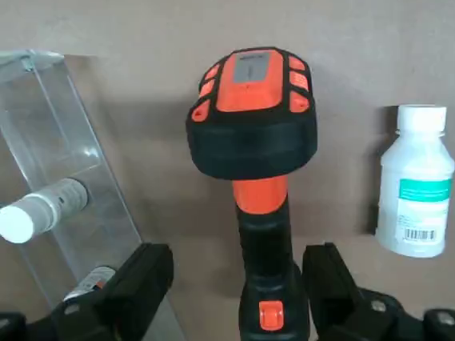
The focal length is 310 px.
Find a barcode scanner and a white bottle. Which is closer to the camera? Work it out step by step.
Barcode scanner: pixel (251, 122), depth ~ 14.4 cm
White bottle: pixel (418, 166), depth ~ 19.5 cm
Compare the depths: 14.4 < 19.5
Answer: barcode scanner
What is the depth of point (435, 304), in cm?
26.0
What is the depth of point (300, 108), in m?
0.151
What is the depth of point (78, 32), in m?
0.228
